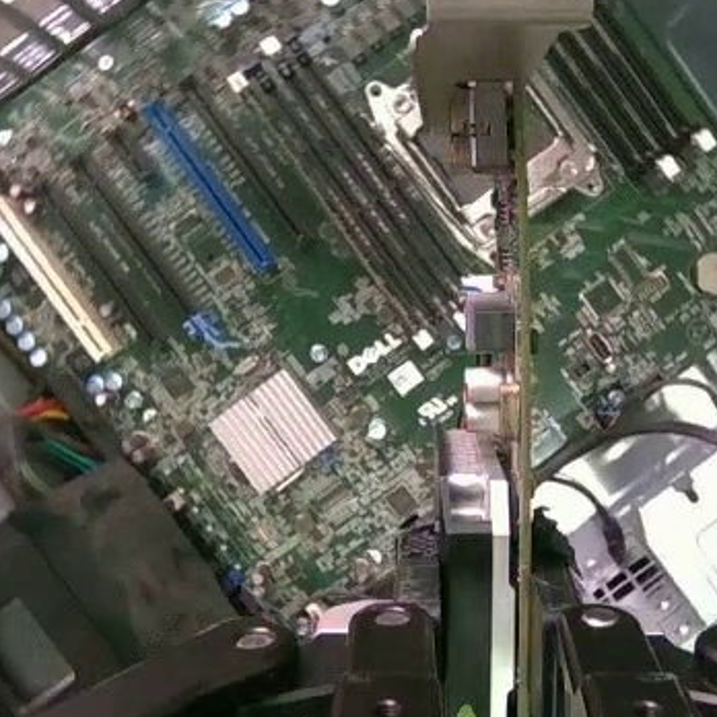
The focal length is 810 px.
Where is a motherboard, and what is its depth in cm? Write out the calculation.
Pixel: (229, 237)
Endpoints: (79, 393), (630, 12)
Size in pixels = √((630 - 79)² + (393 - 12)²) = 670 px
Actual size ≈ 30.9 cm
Distance = focal length × actual size / size in pixels = 810 × 30.9 / 670 = 37.4 cm
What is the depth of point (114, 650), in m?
0.26
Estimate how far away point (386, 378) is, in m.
0.38
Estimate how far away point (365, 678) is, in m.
0.09
